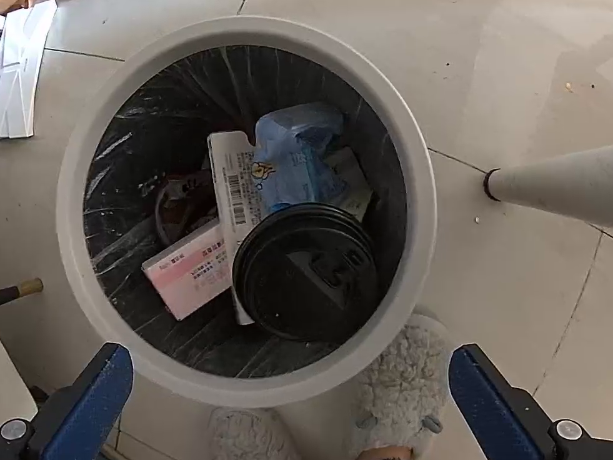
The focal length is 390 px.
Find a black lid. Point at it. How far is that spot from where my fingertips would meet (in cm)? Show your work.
Where the fingertips would meet: at (290, 344), depth ≈ 12.9 cm
Black lid: at (305, 272), depth ≈ 21.7 cm
Ahead = object depth - fingertip depth = 21.7 - 12.9 = 8.8 cm
Right of the fingertips ≈ 0.9 cm
Down from the fingertips ≈ -1.7 cm
Straight-line distance = sqrt(ahead^2 + right^2 + down^2) = sqrt(8.8^2 + 0.9^2 + (-1.7)^2) = 9.0 cm
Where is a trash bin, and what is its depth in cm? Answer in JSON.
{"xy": [74, 201], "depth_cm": 24.3}
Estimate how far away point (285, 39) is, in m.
0.206
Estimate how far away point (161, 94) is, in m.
0.258
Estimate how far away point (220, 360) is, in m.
0.259
